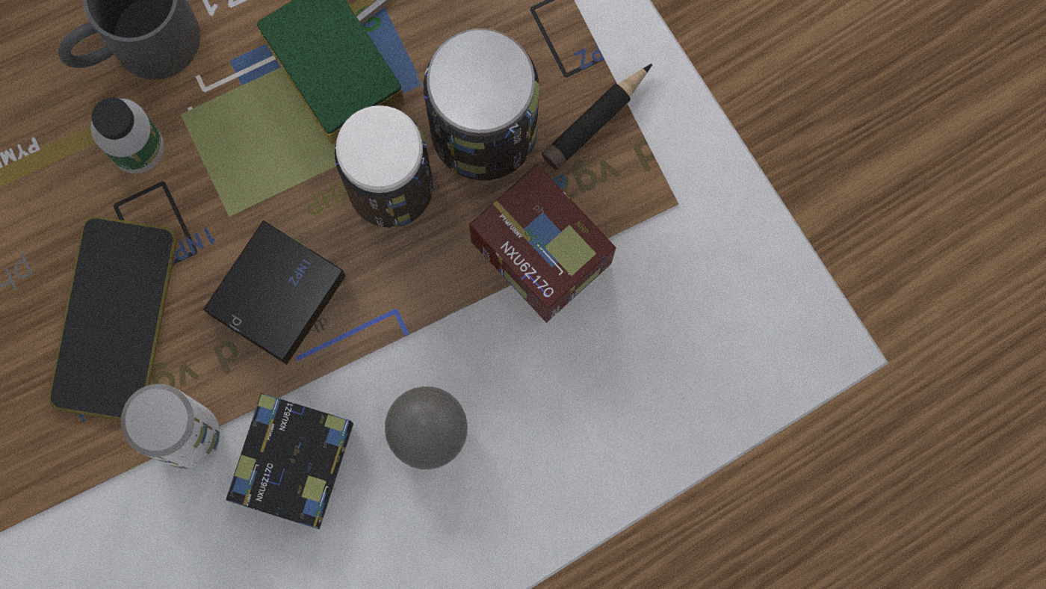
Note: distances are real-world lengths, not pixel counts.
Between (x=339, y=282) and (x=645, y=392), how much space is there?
0.850 feet

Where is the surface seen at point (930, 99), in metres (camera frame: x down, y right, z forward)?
(-0.243, 0.508, 2.397)

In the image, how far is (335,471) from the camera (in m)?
1.496

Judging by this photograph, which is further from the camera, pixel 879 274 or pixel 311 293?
pixel 879 274

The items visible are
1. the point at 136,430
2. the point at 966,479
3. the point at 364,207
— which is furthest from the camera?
the point at 966,479

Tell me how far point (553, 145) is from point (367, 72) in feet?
0.521

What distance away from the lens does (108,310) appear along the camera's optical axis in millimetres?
1531

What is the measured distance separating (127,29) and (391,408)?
0.386 m

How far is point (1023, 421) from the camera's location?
2334 mm

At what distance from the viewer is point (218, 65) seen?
61.88 inches

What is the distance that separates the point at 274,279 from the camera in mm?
1516

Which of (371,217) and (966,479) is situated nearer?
(371,217)

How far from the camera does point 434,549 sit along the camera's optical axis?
1.513m

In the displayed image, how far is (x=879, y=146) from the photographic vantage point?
2.387 metres

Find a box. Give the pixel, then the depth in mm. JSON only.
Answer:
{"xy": [275, 291], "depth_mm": 1514}

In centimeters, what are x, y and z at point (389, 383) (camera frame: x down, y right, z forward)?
(7.1, -10.6, 153.4)

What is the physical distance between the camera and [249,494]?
148.9cm

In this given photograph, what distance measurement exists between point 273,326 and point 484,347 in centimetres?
16.9
